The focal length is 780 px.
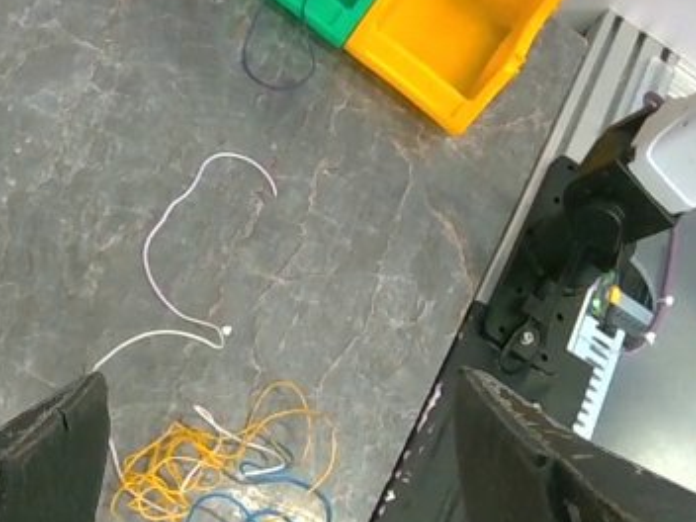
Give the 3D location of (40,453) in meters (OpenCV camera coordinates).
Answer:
(-0.043, 0.027, 0.103)

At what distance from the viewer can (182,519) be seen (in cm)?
47.7

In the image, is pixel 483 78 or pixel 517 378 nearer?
pixel 517 378

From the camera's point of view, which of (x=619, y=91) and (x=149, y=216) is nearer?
(x=149, y=216)

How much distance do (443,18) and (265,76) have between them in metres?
0.19

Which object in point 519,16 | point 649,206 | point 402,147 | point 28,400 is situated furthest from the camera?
point 519,16

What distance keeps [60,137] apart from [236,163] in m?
0.13

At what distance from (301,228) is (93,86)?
18.8cm

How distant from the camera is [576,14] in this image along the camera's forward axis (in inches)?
32.72

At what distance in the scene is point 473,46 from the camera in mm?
725

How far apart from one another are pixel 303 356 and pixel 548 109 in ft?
1.15

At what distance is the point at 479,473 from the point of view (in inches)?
5.10

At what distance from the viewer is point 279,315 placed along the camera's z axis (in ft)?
1.82

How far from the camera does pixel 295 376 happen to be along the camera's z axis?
54.1 cm

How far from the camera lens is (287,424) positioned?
526mm

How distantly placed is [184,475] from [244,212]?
197mm

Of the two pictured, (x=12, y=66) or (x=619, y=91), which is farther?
(x=619, y=91)

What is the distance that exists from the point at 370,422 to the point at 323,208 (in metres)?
0.17

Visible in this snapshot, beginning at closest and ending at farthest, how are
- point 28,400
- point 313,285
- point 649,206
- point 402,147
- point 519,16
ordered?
point 28,400, point 649,206, point 313,285, point 402,147, point 519,16

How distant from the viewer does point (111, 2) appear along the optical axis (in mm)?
605

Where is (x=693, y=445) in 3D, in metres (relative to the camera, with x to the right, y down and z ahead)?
(0.277, 0.150, 0.640)

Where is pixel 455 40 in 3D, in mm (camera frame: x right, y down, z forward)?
(97, -200, 720)

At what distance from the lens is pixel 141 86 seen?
58.6 centimetres
